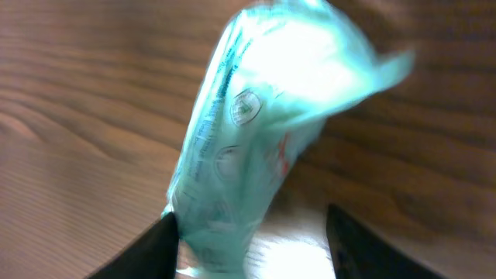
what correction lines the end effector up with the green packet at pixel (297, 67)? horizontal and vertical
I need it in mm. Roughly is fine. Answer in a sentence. In the wrist camera view, aligning the jaws with the green packet at pixel (297, 67) takes a move of 20 millimetres to the right and 55 millimetres up.
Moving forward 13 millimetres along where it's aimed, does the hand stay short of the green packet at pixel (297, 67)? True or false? True
